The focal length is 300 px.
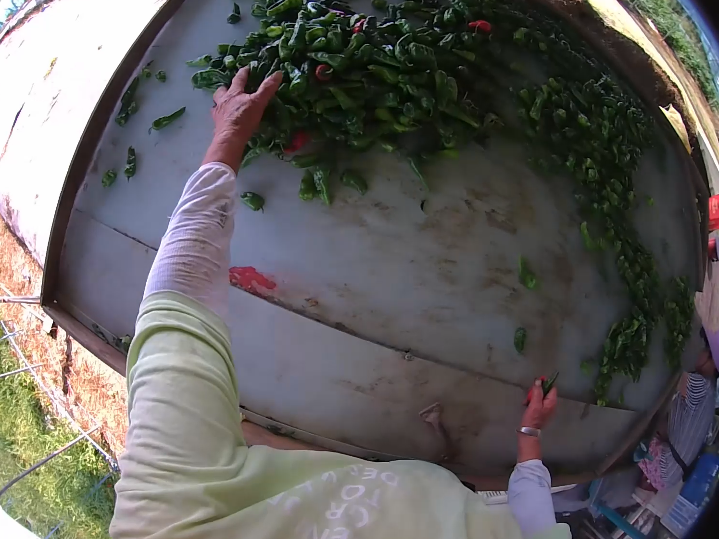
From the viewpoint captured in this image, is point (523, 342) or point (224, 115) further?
point (523, 342)

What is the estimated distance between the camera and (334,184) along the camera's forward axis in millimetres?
432

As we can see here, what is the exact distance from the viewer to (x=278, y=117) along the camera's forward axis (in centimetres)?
36.5

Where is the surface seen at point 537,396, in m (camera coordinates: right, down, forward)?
(0.323, 0.223, 0.420)

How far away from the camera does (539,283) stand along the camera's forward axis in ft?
1.565

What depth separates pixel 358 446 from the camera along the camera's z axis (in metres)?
0.442

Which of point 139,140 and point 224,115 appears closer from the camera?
point 224,115

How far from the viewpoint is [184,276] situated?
231 mm

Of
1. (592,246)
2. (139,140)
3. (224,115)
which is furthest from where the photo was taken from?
(592,246)

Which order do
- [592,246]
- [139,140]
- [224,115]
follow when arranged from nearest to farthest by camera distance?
[224,115]
[139,140]
[592,246]

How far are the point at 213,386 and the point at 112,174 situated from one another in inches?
18.83

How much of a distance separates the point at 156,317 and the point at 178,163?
0.336 meters

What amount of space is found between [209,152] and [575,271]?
660mm

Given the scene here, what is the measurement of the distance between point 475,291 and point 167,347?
43.6 cm

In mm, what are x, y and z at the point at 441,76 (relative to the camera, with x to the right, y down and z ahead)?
(131, -282, 358)

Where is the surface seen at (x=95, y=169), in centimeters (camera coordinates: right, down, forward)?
(-53.2, -20.8, 39.3)

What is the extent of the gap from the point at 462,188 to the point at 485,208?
52 millimetres

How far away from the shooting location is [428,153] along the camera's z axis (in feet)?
1.417

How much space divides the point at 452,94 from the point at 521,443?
0.590 m

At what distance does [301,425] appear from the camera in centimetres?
43.3

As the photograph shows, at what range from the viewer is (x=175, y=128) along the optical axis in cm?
40.7

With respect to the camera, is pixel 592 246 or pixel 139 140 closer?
pixel 139 140

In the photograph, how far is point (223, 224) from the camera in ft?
0.920
